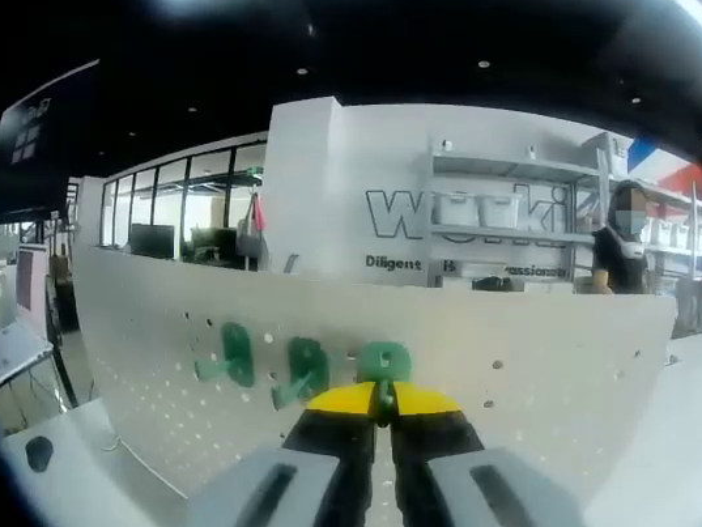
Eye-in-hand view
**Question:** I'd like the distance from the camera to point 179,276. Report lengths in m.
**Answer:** 0.18 meters

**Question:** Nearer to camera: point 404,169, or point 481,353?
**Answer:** point 481,353

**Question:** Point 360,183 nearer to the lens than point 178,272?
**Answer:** no

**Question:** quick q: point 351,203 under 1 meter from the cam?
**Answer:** no

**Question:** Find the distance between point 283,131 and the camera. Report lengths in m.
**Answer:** 2.66 meters

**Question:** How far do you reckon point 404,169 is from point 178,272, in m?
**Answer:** 2.65 meters

